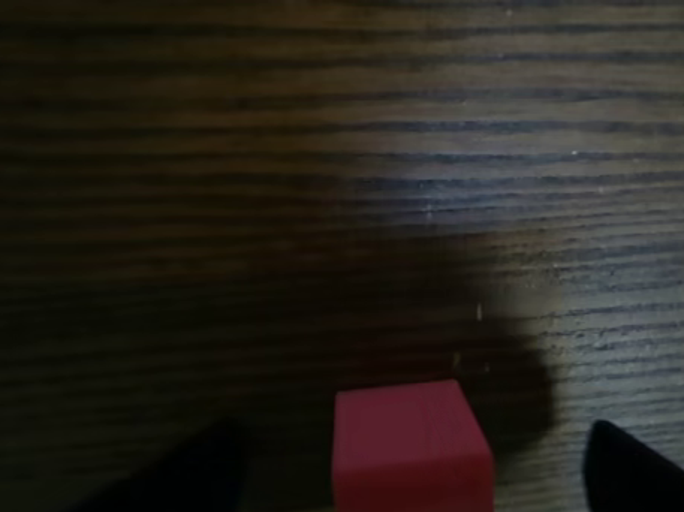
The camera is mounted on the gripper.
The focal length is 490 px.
**Question:** Distance, please: fingertips to the red cube seen at <412, 464>. In inches, please. Round it. Digits only.
**Answer:** 1

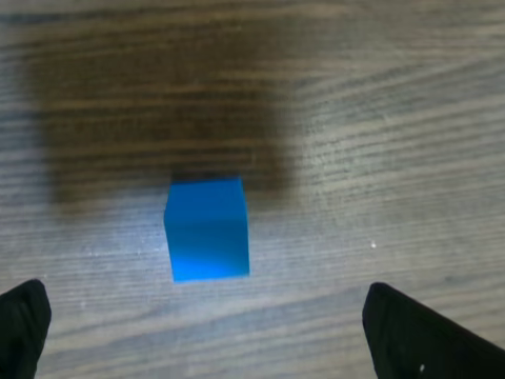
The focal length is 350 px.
**Question:** Distance, please: fingertips to the blue cube seen at <205, 212>. In inches, please. Round it. Digits only.
**Answer:** 1

